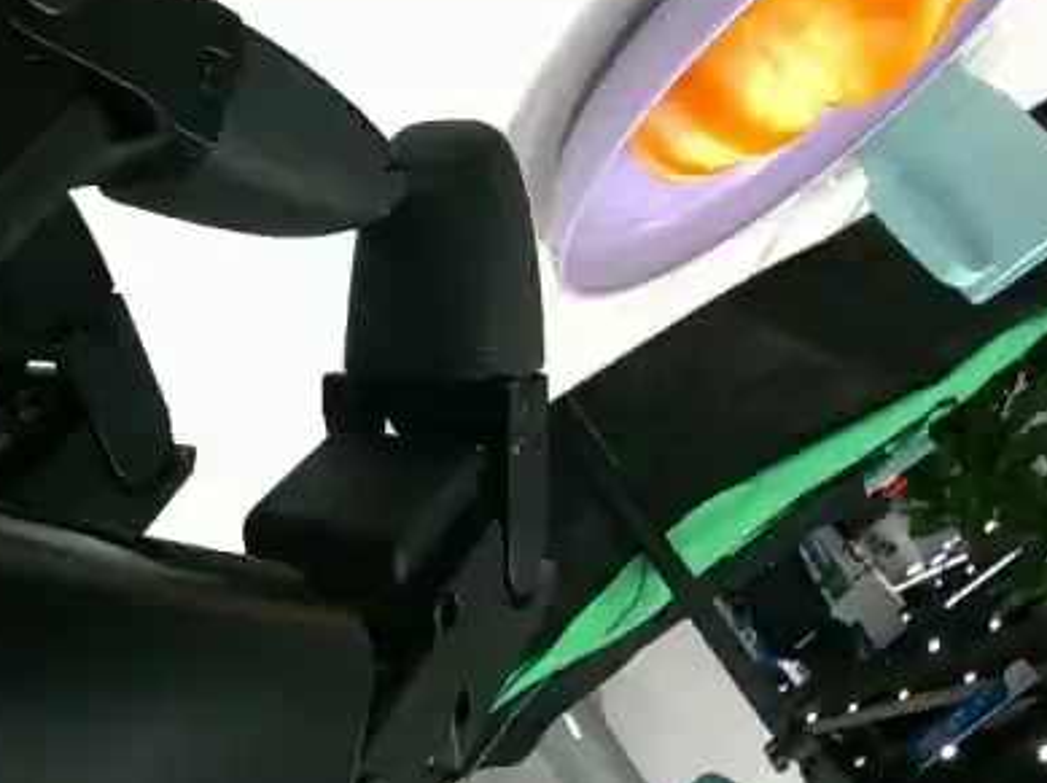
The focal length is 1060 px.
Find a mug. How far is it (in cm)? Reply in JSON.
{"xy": [983, 187], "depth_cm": 47.5}
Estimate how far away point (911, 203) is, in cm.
49.0
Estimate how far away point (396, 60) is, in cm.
23.5
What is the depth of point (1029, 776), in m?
4.750
